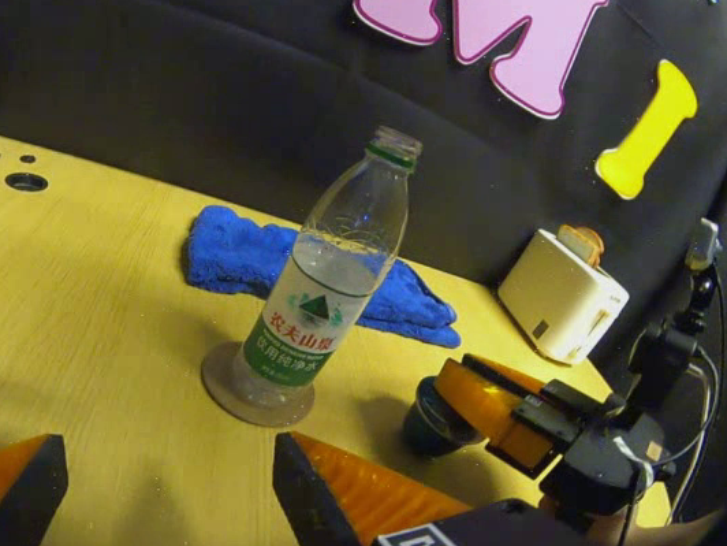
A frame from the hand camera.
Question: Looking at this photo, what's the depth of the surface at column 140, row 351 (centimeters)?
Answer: Seen from the camera, the surface at column 140, row 351 lies at a depth of 29.0 cm.

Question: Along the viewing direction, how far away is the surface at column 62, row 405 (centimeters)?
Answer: The estimated depth of the surface at column 62, row 405 from the camera is 21.1 cm.

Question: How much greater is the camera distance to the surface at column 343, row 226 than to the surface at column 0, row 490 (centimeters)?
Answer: The depth gap between the surface at column 0, row 490 and the farther surface at column 343, row 226 is 17.6 cm.

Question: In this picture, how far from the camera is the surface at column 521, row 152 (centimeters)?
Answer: In camera coordinates, the surface at column 521, row 152 has a depth of 65.3 cm.

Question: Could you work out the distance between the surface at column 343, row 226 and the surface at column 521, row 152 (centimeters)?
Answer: The actual distance between the surface at column 343, row 226 and the surface at column 521, row 152 is close to 52.1 cm.

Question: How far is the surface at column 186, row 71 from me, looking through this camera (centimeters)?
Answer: The surface at column 186, row 71 lies at roughly 44.9 cm from the camera.

